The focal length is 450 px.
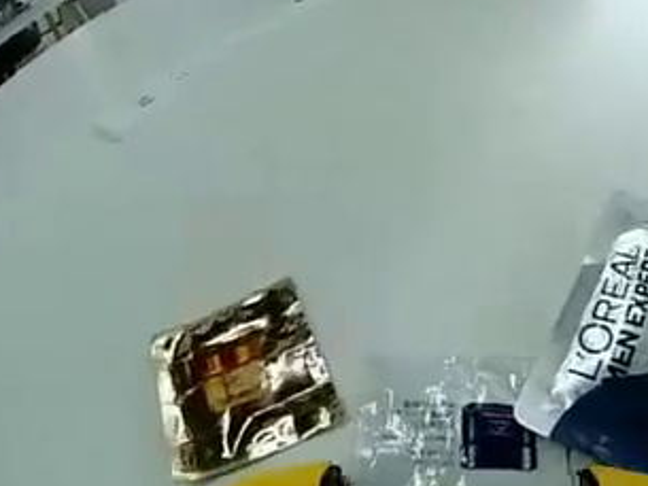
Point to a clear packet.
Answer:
(440, 470)

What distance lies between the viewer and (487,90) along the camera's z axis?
0.806ft

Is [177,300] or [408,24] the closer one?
[177,300]

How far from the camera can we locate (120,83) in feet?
1.279

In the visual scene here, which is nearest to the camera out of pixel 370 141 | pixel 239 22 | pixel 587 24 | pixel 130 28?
pixel 370 141

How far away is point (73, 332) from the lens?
192 mm

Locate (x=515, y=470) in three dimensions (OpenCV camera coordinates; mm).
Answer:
(53, 68, 111)

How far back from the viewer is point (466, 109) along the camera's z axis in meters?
0.235

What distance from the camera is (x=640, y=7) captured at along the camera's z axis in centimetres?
33.3

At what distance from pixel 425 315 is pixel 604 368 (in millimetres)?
65

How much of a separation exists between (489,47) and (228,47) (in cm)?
22.6

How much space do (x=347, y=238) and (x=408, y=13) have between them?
263 mm

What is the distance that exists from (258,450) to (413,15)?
1.141ft

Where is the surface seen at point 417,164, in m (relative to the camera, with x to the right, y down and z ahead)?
(0.044, -0.038, 0.210)

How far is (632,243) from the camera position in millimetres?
149

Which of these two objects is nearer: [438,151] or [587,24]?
[438,151]

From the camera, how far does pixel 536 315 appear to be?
0.471 ft

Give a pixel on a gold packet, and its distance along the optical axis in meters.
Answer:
(245, 374), 0.156 meters

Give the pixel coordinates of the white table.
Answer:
(317, 124)

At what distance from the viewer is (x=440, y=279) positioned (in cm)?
16.4
